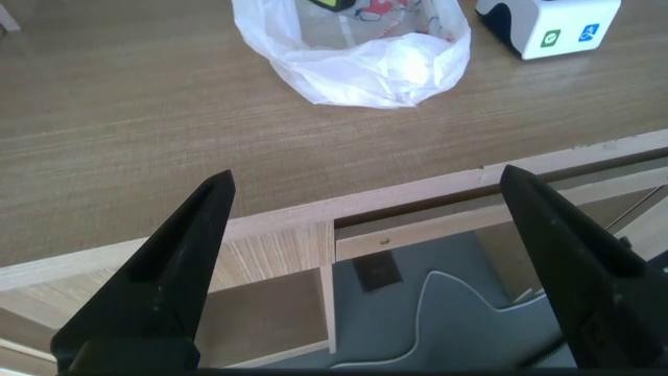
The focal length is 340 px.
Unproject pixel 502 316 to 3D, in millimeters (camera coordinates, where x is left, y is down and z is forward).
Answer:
(-459, 335, 915)

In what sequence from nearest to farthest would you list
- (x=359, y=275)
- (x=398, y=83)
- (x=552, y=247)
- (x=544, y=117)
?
(x=552, y=247) < (x=398, y=83) < (x=544, y=117) < (x=359, y=275)

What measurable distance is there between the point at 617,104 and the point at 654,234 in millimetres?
552

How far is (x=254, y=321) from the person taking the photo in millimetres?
766

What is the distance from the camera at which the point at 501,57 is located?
0.37 meters

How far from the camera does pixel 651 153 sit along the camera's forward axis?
354 millimetres

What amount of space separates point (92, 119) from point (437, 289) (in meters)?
0.90

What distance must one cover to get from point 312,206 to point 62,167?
0.684ft

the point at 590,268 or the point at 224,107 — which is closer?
the point at 590,268

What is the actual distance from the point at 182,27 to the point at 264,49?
0.17 meters

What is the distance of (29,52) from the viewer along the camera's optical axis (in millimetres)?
377

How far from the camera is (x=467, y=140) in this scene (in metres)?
0.30

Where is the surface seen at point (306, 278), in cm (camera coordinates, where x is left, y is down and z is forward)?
(6.2, 20.6, 82.4)

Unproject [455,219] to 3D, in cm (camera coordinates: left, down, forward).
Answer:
(-13.1, 2.9, 36.3)

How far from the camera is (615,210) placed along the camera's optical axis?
571 mm

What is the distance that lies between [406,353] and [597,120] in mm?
726

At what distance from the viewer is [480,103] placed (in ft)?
1.07

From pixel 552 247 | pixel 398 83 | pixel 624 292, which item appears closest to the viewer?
pixel 624 292

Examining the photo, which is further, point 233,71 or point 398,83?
point 233,71

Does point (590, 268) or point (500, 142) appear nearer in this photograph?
point (590, 268)

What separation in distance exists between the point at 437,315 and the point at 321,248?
0.69m

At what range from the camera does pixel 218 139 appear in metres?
0.30

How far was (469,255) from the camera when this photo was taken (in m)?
1.02
